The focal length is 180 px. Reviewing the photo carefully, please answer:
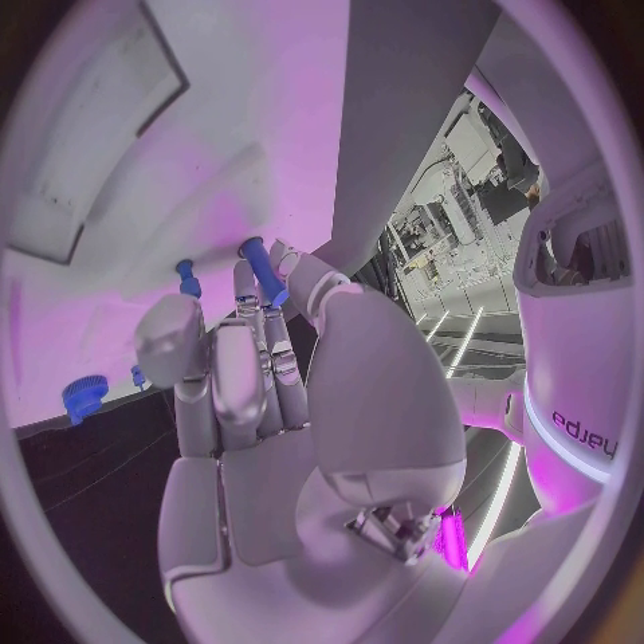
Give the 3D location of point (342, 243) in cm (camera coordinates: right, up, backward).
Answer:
(4.4, 10.0, -27.9)

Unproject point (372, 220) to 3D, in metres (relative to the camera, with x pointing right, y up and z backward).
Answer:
(0.092, 0.131, -0.268)

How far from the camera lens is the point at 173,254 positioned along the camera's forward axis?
0.084m

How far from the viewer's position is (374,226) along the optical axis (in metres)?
0.301

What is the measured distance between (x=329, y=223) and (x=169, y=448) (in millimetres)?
997

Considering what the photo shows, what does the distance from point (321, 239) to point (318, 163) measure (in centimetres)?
11.3

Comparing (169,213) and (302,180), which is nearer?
(169,213)

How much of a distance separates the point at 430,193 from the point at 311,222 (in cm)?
256.3

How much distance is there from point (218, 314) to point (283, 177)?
157mm

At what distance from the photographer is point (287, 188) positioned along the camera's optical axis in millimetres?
107

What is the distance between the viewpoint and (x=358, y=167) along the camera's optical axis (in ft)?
0.424

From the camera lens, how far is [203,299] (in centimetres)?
14.7

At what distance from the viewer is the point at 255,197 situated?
0.097 meters

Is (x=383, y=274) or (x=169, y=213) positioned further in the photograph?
(x=383, y=274)

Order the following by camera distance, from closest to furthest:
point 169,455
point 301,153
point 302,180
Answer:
point 301,153 → point 302,180 → point 169,455

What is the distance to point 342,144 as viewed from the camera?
0.097 meters

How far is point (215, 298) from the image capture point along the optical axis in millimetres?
162

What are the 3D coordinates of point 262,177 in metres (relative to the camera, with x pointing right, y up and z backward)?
(-0.030, 0.065, -0.087)

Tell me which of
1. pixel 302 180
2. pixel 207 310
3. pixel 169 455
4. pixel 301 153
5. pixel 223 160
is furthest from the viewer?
pixel 169 455

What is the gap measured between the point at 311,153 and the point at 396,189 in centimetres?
17.8

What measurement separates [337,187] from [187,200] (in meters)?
0.118

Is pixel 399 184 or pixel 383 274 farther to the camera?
pixel 383 274

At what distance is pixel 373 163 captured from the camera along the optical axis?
13.4cm
